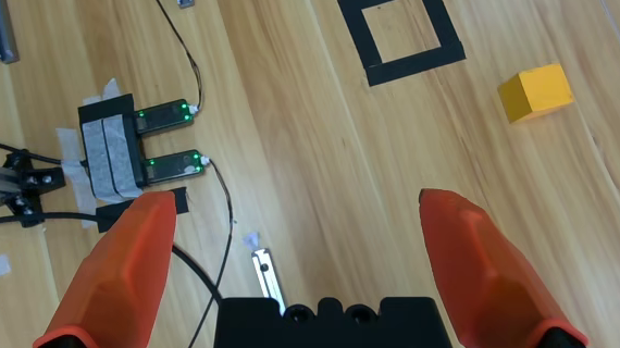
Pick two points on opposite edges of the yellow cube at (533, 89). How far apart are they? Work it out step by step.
Actual span: about 4.2 cm
Opposite edges: (527, 69), (542, 114)
Apparent span = sqrt((542 - 527)^2 + (114 - 69)^2) = 47 px
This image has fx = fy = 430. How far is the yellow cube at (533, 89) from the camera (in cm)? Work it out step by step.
Distance from the camera = focal length * actual span / apparent span = 430 * 4.2 / 47 = 38.4 cm
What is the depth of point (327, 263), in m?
0.40
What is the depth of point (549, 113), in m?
0.41
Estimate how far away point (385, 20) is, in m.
0.43
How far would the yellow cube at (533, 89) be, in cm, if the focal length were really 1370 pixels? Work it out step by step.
Distance from the camera = focal length * actual span / apparent span = 1370 * 4.2 / 47 = 122.4 cm
